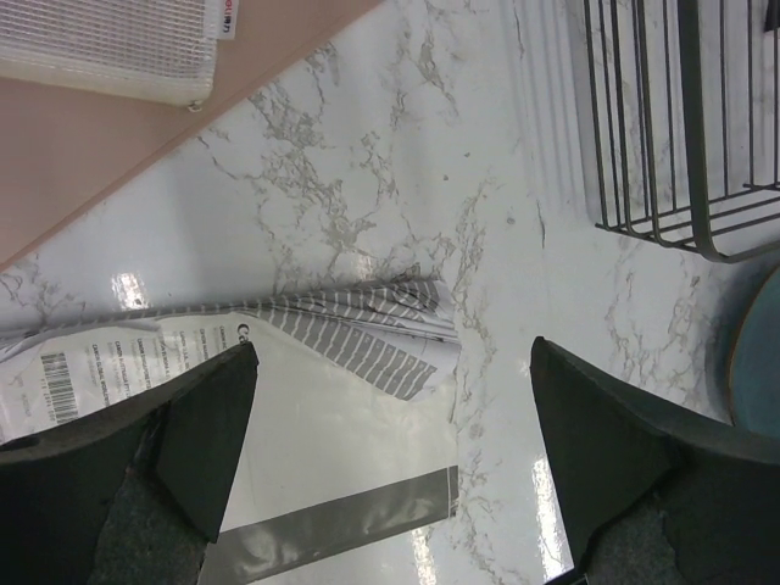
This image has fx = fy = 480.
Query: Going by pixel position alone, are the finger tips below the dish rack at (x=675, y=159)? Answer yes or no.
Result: yes
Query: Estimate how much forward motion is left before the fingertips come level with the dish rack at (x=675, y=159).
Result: 10.1 inches
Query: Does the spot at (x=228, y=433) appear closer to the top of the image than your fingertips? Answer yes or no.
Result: no
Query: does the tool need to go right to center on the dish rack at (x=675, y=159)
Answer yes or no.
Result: yes
